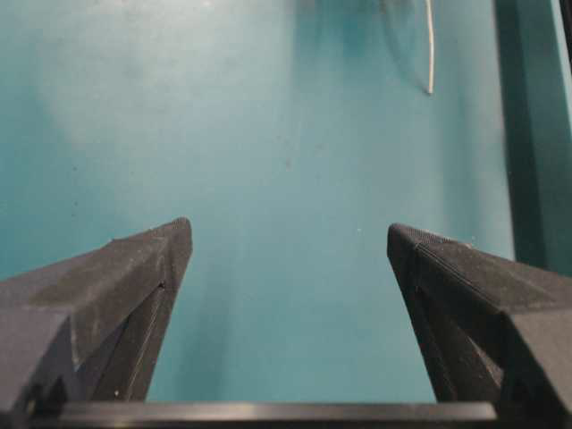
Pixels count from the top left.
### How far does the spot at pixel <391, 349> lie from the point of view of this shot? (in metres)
0.223 metres

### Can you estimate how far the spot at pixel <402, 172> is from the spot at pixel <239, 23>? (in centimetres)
11.6 centimetres

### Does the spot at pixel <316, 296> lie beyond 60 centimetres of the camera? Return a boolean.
False

